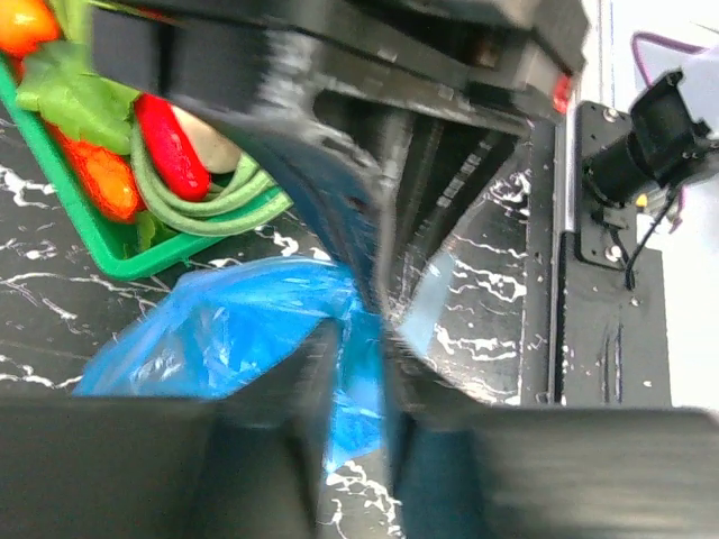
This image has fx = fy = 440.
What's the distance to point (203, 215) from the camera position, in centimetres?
30.8

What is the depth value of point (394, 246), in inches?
4.9

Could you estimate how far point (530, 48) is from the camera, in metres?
0.082

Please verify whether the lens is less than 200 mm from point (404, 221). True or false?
true

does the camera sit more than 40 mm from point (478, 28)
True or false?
true

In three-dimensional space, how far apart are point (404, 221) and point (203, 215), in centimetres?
22.3

